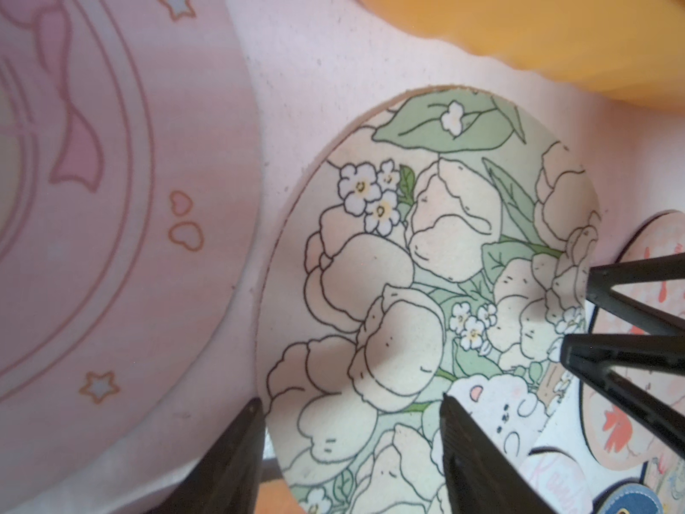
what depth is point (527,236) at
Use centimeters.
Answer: 13.8 centimeters
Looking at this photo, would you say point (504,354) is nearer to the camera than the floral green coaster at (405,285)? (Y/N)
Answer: N
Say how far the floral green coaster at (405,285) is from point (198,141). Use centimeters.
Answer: 8.4 centimeters
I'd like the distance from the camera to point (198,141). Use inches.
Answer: 3.1 inches
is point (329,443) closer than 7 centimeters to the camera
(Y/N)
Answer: N
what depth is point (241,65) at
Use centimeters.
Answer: 8.1 centimeters
